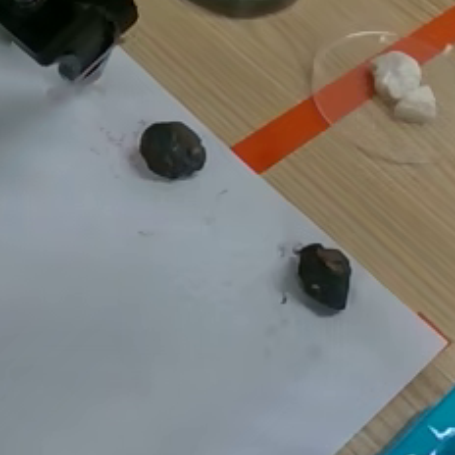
Width-wise, the dark rock at pixel <173, 150> comes in at 29 millimetres.
